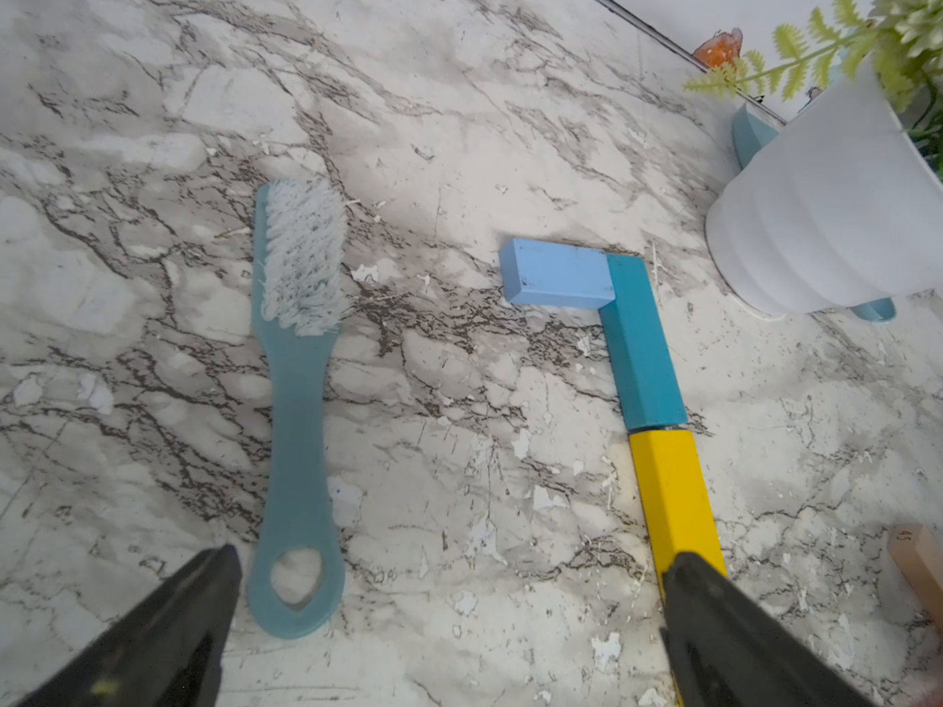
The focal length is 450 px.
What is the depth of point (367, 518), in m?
0.17
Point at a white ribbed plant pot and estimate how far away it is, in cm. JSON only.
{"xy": [837, 223], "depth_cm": 24.0}
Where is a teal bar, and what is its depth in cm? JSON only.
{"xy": [650, 396], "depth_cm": 22.8}
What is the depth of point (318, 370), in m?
0.18
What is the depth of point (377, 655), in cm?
15.8
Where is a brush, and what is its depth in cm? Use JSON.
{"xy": [298, 295], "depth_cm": 17.6}
